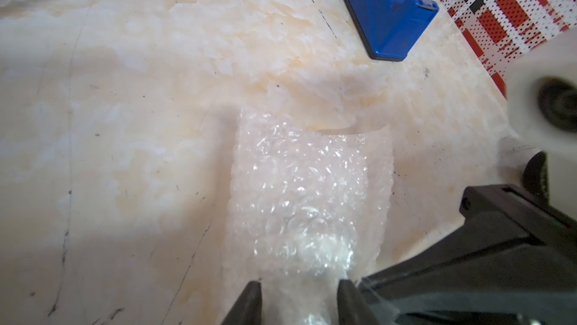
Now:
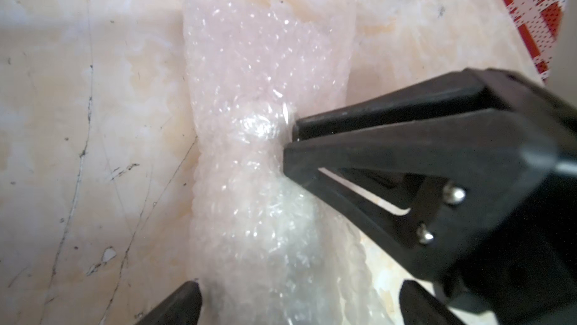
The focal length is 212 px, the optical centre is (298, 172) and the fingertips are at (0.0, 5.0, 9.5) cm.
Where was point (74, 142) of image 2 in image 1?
[42, 296]
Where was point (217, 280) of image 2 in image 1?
out of view
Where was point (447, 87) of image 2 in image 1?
[493, 236]
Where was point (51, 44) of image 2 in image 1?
[23, 174]
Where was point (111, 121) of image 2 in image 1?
[91, 258]
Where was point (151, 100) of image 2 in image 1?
[140, 221]
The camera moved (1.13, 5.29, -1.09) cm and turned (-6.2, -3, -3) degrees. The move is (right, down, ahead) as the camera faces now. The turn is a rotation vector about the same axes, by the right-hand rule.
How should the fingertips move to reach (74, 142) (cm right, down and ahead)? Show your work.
Match in image 1: (42, 296)
Lens distortion: small
Corrected for the turn = (42, 296) rotated by (6.2, 3, 3) degrees = (74, 249)
Parallax in y = 249 - 142 = 107 px
Pixels from centre = 249 - 172 = 77 px
Depth = (focal length * move down - pixels from centre * move ahead) / parallax = (212 * 5.29 - 77 * (-1.09)) / 107 = (1121.48 - (-83.93)) / 107 = 1205.41 / 107 = 11.3 cm
Right of the camera = (x - centre x) * depth / focal length = (74 - 298) * 11.3 / 212 = -11.9 cm
Down from the camera = (y - centre y) * depth / focal length = (142 - 172) * 11.3 / 212 = -1.6 cm
From the fingertips = (right, down, depth) - fingertips = (-11.9, -1.6, 11.3) - (0.0, 5.0, 9.5) = (-11.9, -6.6, 1.8) cm
Is that point where the fingertips would close? no
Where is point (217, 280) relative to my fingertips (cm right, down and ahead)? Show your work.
Match in image 1: out of view, so can't triangulate
Estimated depth ≈ 9.6 cm
Right of the camera ≈ -3.7 cm
Down from the camera ≈ 4.6 cm
From the fingertips = (right, down, depth) - fingertips = (-3.7, 4.6, 9.6) - (0.0, 5.0, 9.5) = (-3.7, -0.4, 0.1) cm
Is that point where the fingertips would close? maybe
